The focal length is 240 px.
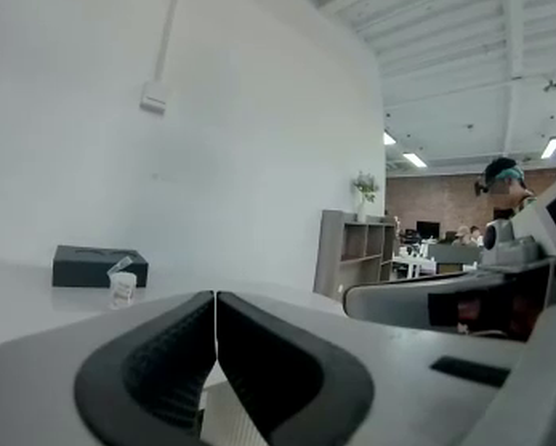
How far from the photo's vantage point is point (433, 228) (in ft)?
17.370

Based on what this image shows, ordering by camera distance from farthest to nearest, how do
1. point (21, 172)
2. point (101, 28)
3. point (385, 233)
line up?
point (385, 233) > point (101, 28) > point (21, 172)

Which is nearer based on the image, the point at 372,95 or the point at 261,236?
the point at 261,236

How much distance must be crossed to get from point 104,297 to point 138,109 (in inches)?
21.83

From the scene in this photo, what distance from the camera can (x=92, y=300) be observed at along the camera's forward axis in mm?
431

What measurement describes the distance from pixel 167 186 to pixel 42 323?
527 mm

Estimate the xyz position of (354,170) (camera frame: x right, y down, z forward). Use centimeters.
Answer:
(52.5, -33.6, 162.8)

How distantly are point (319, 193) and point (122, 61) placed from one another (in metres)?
1.112

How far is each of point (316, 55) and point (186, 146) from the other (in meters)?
1.069

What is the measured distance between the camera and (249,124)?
0.937 m

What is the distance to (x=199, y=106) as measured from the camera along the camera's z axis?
0.761 metres

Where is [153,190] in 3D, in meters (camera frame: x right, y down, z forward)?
(-0.387, -0.095, 0.683)

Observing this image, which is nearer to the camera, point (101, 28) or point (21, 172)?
point (21, 172)

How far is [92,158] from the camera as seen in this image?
0.532 m

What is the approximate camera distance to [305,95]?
119.6cm

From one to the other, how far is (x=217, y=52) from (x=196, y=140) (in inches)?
15.43

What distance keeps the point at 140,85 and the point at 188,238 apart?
0.541 m

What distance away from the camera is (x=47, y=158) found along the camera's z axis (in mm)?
441

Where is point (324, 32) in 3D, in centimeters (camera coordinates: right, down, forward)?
(37.7, -123.1, 133.7)

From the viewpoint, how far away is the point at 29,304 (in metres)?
0.323

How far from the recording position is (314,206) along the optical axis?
1313mm

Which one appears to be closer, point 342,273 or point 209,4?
point 209,4

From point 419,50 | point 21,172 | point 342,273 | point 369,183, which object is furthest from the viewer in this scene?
point 419,50
